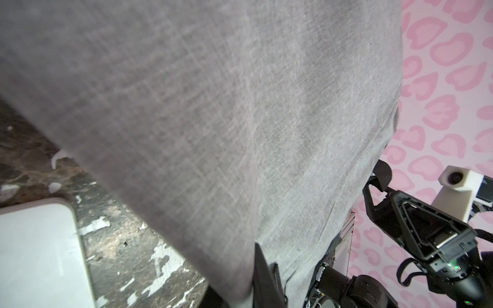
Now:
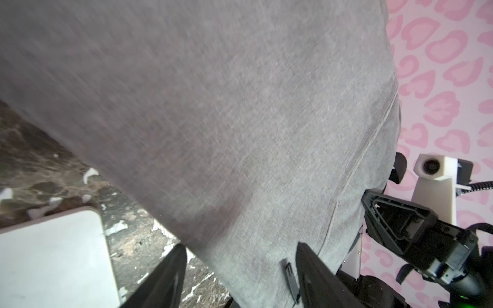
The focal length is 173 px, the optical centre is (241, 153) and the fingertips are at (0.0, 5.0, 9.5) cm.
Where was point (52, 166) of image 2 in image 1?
[4, 142]
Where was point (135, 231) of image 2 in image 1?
[119, 230]
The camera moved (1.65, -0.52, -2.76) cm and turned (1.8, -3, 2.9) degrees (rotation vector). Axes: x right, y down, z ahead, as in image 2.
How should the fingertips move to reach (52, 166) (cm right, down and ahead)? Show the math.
Match in image 1: (4, 142)
Lens distortion: small
Corrected for the turn = (4, 142) rotated by (-1.8, 3, -2.9) degrees = (28, 159)
Parallax in x = 28 - 52 = -24 px
Pixels from centre = 28 - 241 = -213 px
Depth = (focal length × move right - pixels from centre × move ahead) / parallax = (173 × 1.65 - (-213) × (-2.76)) / (-24) = (285.45 - 587.88) / (-24) = -302.43 / (-24) = 12.6 cm
Right of the camera = (x - centre x) × depth / focal length = (52 - 241) × 12.6 / 173 = -13.8 cm
Down from the camera = (y - centre y) × depth / focal length = (166 - 153) × 12.6 / 173 = 0.9 cm
Offset = (right, down, depth) - fingertips = (-13.8, 0.9, 12.6) - (0.0, 5.0, 9.5) = (-13.8, -4.1, 3.1) cm
Would the fingertips close on that exact spot? no
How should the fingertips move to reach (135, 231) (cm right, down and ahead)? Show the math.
Match in image 1: (119, 230)
Lens distortion: small
Corrected for the turn = (119, 230) rotated by (-1.8, 3, -2.9) degrees = (134, 240)
Parallax in y = 240 - 231 = 9 px, too small to triangulate
Depth ≈ 16.8 cm
Right of the camera ≈ -10.3 cm
Down from the camera ≈ 7.2 cm
Offset = (right, down, depth) - fingertips = (-10.3, 7.2, 16.8) - (0.0, 5.0, 9.5) = (-10.3, 2.2, 7.3) cm
Would the fingertips close on that exact spot? no
